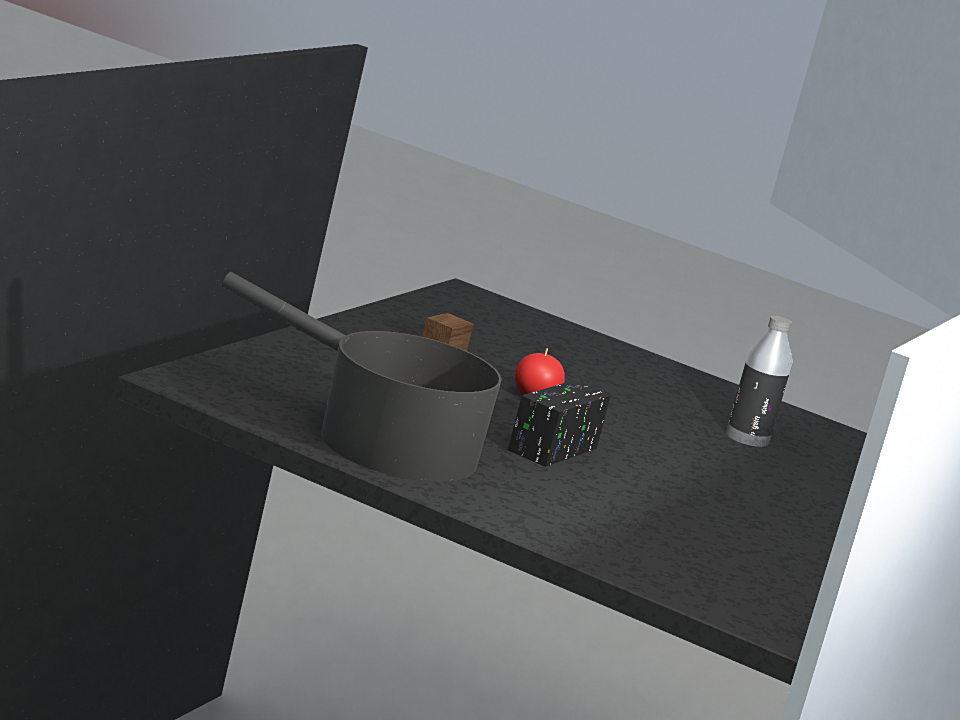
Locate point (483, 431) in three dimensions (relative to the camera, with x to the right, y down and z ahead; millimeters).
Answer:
(4, 86, 2917)

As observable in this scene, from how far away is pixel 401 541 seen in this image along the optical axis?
4938mm

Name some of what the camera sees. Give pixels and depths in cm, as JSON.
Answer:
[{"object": "box", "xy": [558, 422], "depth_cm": 301.1}, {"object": "block", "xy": [448, 330], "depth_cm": 334.2}]

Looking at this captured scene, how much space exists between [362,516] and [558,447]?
2.02 meters

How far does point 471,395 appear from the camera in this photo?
2.86m

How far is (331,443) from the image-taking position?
2.91m

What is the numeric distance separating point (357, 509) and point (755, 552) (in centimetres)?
221.3

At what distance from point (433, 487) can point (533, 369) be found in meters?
0.42

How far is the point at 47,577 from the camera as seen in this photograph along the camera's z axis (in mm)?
3467

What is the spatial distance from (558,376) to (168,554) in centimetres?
82.9

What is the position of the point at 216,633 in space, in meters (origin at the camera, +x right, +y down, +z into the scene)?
(-0.432, 0.449, 4.002)

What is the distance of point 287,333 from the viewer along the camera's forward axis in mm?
3290

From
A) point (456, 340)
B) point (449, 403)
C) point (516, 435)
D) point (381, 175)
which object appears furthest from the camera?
point (381, 175)

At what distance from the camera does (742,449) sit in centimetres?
328.0

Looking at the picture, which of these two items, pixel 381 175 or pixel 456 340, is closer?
pixel 456 340

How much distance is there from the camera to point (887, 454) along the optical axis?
100.88 inches

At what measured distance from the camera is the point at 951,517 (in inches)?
117.22

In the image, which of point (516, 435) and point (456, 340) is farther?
point (456, 340)
